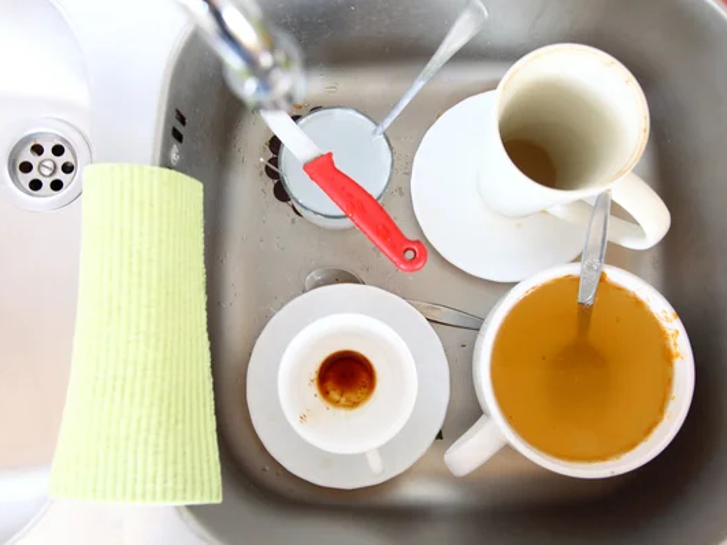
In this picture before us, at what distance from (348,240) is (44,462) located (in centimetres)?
34

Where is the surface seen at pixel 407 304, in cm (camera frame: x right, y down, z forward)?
(4, 3, 53)

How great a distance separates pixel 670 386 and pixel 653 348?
28 millimetres

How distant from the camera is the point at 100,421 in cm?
41

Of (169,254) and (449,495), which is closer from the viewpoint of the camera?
(169,254)

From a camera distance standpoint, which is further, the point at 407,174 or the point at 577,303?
the point at 407,174

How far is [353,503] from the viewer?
530 mm

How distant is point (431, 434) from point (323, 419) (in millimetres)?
89

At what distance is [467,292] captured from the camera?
56cm

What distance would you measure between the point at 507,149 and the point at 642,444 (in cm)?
24

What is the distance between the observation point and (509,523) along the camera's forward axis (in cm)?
53

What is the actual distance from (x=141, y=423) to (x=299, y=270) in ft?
0.67

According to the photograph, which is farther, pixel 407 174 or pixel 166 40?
pixel 407 174

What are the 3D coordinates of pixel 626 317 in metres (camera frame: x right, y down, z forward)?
(0.19, 0.03, 0.47)

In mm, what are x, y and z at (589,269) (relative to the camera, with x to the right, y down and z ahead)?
(163, -2, 458)

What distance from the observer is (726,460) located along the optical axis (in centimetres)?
48

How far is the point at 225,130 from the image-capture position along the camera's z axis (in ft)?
1.82

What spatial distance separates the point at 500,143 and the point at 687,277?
0.24 m

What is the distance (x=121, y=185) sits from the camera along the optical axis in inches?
16.7

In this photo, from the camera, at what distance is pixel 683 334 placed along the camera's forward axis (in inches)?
17.7

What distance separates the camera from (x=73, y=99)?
59 centimetres
